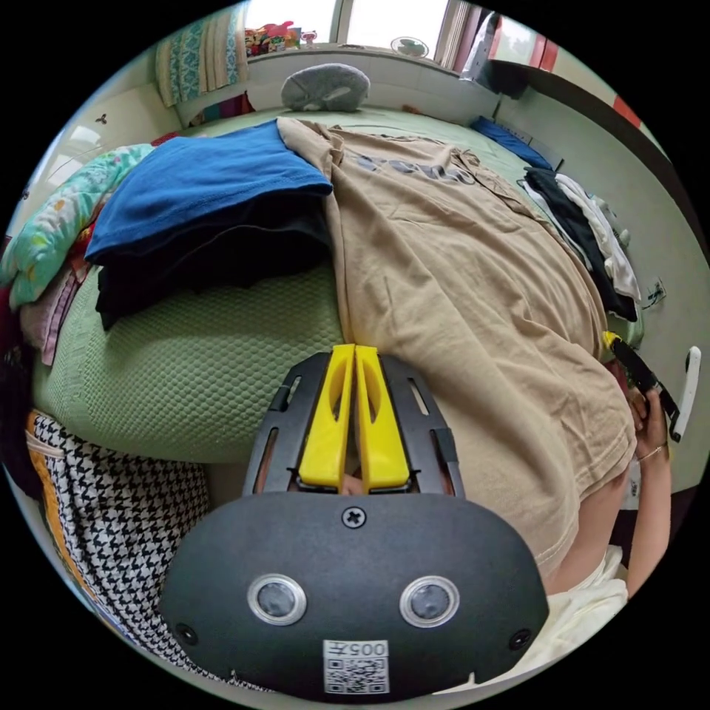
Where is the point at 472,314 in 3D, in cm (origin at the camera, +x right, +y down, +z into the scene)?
(11.2, -4.4, 18.7)

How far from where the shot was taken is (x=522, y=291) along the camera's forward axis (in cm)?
19.8

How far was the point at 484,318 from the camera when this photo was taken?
187mm

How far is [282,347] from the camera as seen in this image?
17.2 centimetres

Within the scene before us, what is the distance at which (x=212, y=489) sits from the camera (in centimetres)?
48.3

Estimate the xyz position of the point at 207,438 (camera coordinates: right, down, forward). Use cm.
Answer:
(-14.8, 7.7, 16.0)

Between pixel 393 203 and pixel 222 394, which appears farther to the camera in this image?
pixel 393 203

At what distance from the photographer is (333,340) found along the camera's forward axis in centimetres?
17.9

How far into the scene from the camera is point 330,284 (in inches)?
7.51

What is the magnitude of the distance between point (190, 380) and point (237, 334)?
6.1 cm

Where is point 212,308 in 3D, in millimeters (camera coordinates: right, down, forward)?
(-141, -48, 166)

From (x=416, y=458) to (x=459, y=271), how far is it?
202mm

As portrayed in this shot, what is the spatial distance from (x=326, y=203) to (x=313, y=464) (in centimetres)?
20.2

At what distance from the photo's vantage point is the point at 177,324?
156mm

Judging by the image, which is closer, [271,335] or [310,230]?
[310,230]

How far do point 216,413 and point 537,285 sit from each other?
397 mm

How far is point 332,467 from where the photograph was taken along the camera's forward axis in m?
0.07

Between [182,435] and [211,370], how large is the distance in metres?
0.08

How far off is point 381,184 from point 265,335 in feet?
0.86

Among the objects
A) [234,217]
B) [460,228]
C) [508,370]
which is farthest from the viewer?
[460,228]

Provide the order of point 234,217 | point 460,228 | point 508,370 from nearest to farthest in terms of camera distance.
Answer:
point 234,217 → point 508,370 → point 460,228

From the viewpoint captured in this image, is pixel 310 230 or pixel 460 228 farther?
pixel 460 228

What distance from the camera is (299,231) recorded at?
137 millimetres
